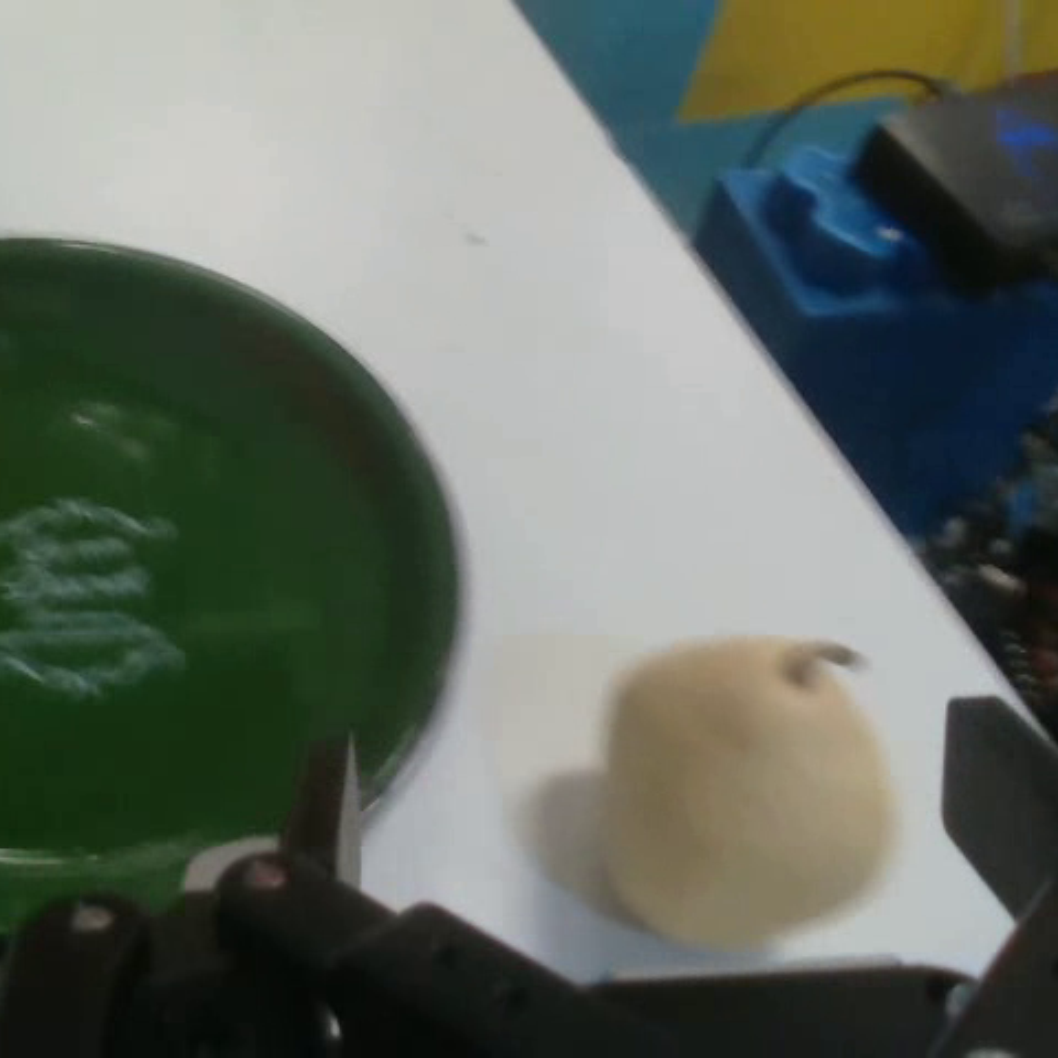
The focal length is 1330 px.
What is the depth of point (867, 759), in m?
0.310
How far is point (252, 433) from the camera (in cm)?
41.8
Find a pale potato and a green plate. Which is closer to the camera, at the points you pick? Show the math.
Pale potato: pixel (750, 790), depth ≈ 30.3 cm
Green plate: pixel (243, 728), depth ≈ 36.1 cm
Compare the depths: 30.3 < 36.1
Answer: pale potato
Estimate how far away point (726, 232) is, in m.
1.018
